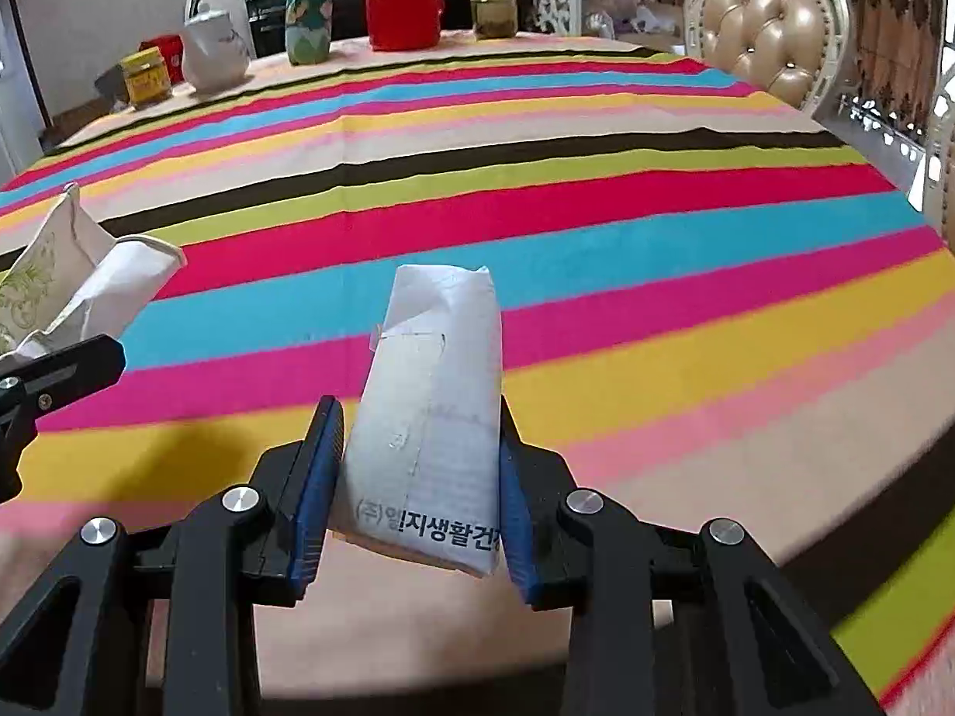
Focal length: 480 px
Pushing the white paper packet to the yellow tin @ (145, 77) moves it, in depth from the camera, farther
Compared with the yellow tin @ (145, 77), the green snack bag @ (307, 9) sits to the right in the photo.
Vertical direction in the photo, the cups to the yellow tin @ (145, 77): up.
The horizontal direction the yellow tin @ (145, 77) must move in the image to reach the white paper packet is right.
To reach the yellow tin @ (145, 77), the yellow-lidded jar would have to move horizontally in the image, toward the left.
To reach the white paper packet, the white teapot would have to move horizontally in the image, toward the right.
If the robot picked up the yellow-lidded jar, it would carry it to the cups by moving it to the left in the frame.
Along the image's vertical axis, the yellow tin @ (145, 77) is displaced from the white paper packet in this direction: up.
